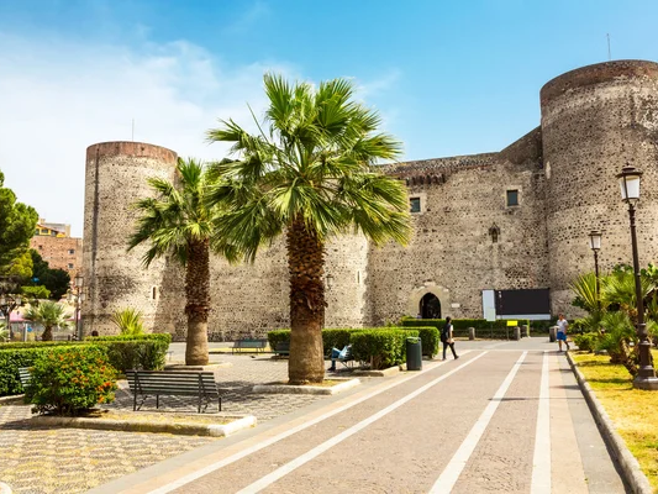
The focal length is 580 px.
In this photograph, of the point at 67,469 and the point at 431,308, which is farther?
the point at 431,308

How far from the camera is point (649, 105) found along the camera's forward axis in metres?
30.7

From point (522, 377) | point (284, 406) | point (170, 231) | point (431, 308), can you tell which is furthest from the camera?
point (431, 308)

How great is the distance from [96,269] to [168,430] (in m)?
33.4

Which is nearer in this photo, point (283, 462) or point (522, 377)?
point (283, 462)

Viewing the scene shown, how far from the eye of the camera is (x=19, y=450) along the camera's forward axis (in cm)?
715

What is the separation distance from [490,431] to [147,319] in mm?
34993

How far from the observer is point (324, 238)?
12.6 meters

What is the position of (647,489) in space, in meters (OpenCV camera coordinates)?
(2.51, 1.91, 4.50)

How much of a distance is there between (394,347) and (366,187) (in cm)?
518

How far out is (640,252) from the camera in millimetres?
29823

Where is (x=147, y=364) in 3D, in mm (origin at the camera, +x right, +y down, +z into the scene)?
(-5076, 3299, 16198)

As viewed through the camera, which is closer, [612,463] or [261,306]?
[612,463]

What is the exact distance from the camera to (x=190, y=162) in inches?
728

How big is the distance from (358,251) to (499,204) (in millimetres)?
9526

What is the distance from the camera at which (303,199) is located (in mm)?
11657

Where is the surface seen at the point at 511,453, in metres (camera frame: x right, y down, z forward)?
(2.02, 2.28, 6.34)

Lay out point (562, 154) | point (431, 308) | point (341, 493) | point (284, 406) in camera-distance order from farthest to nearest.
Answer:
point (431, 308) → point (562, 154) → point (284, 406) → point (341, 493)

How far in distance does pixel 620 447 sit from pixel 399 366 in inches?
404

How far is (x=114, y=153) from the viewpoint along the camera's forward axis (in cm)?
3933

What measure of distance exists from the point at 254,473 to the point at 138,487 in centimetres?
110

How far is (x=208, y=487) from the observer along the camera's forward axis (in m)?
5.36

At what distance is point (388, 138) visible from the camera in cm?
1289
